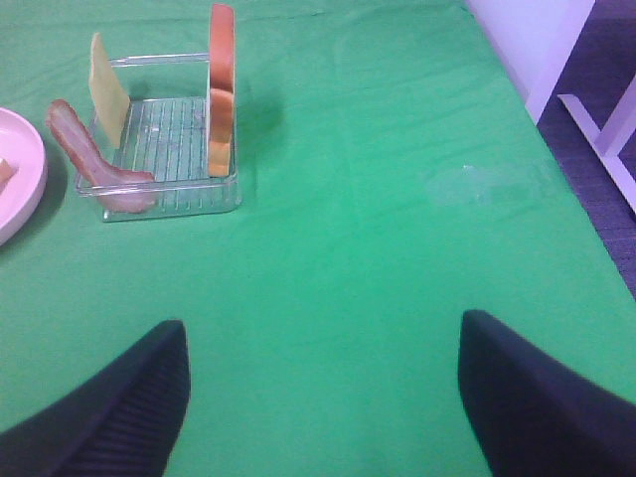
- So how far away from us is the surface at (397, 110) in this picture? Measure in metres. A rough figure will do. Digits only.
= 0.54
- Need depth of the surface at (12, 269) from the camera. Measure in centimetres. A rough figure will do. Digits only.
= 41
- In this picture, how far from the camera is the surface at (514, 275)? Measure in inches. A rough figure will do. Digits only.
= 16
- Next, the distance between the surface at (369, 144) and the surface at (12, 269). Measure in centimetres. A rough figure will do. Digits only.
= 34
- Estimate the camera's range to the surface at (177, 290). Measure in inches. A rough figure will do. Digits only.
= 16
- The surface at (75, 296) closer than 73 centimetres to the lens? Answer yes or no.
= Yes.
